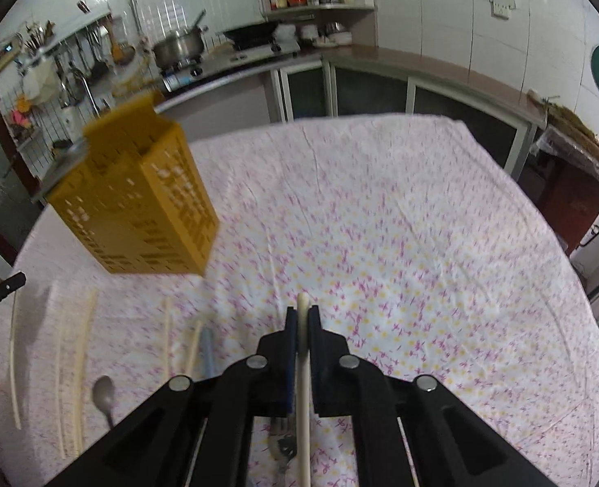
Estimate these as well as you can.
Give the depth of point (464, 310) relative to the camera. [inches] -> 7.1 inches
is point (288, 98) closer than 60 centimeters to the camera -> no
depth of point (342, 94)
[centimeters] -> 121.5 centimeters
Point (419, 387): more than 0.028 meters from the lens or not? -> yes
